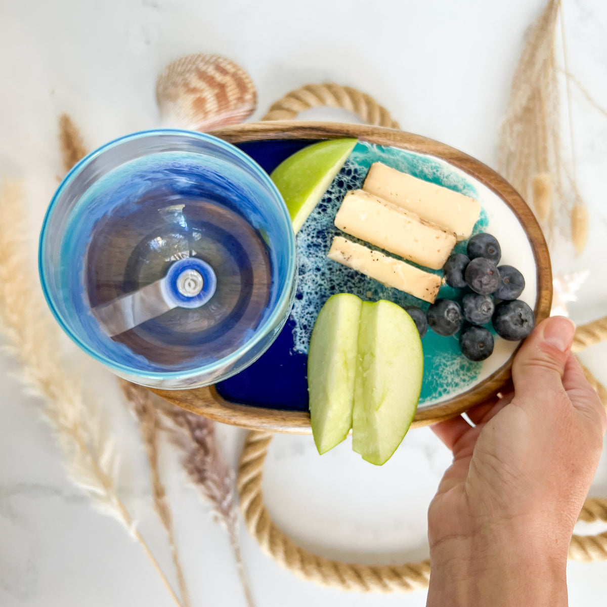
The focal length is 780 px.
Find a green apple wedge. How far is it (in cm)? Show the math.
Pixel: (385, 380)
Edges: (377, 464), (391, 301)
Span in pixels = √((391 − 377)² + (464 − 301)²) = 164 px
Real span ≈ 6.5 cm
Depth = focal length × real span / span in pixels = 780 × 6.5 / 164 = 30.9 cm
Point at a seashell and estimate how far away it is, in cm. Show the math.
Pixel: (204, 93)
Edges: (156, 91), (257, 95)
Span in pixels = √((257 − 156)² + (95 − 91)²) = 101 px
Real span ≈ 5.0 cm
Depth = focal length × real span / span in pixels = 780 × 5.0 / 101 = 38.6 cm
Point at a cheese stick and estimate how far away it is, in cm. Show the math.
Pixel: (394, 230)
Edges: (341, 206), (449, 254)
Span in pixels = √((449 − 341)² + (254 − 206)²) = 118 px
Real span ≈ 4.9 cm
Depth = focal length × real span / span in pixels = 780 × 4.9 / 118 = 32.4 cm
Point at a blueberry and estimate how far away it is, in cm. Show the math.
Pixel: (513, 319)
Edges: (493, 316), (534, 323)
Span in pixels = √((534 − 493)² + (323 − 316)²) = 42 px
Real span ≈ 1.7 cm
Depth = focal length × real span / span in pixels = 780 × 1.7 / 42 = 31.6 cm
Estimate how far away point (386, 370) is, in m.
0.310
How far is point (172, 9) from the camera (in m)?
0.398
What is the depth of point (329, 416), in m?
0.313
